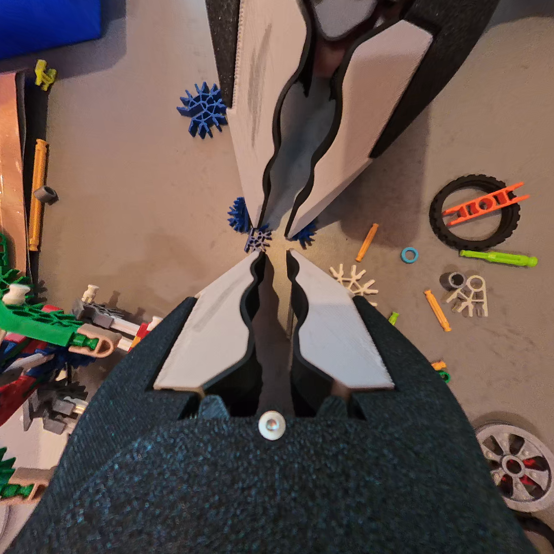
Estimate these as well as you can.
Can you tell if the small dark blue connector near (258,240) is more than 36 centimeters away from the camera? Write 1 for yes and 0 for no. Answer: 0
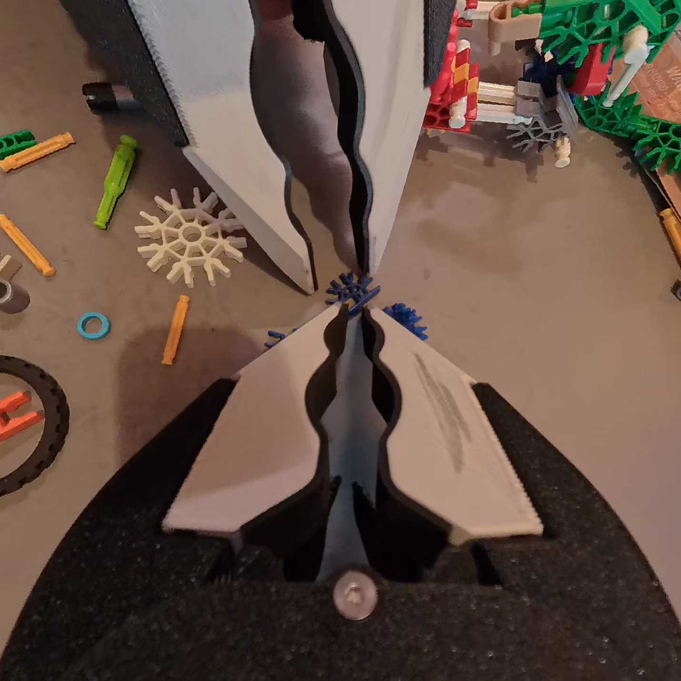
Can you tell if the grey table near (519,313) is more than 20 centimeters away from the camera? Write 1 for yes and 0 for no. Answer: 0
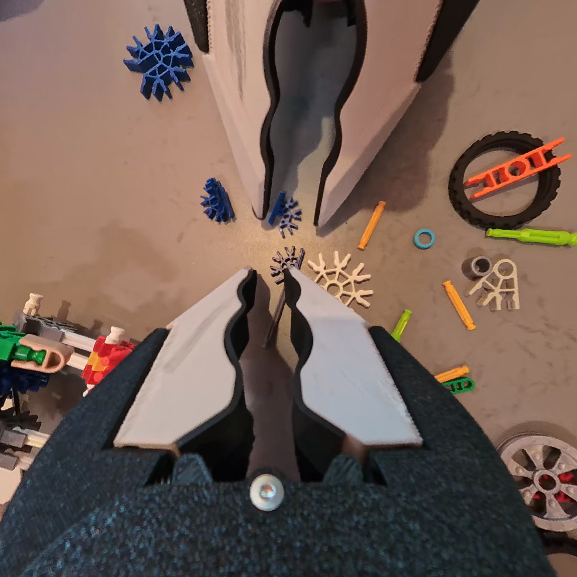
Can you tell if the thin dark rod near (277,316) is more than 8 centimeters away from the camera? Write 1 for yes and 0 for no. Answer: 1
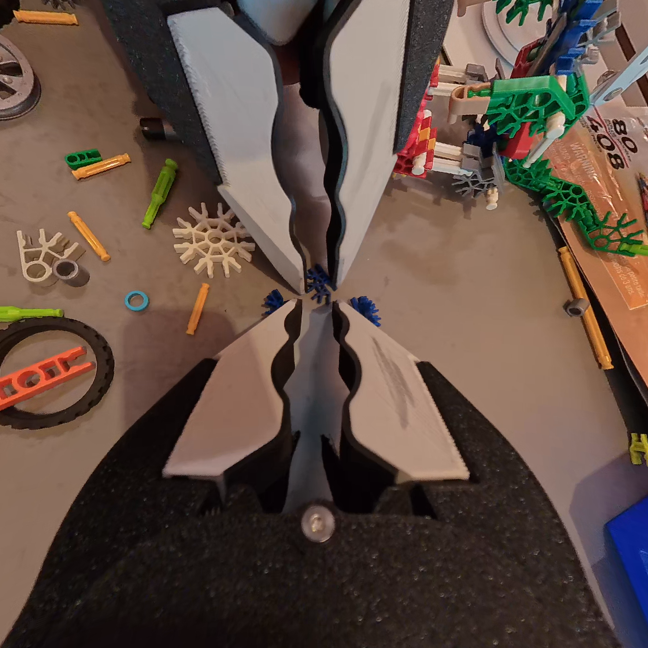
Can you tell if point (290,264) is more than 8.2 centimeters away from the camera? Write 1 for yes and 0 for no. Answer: 1
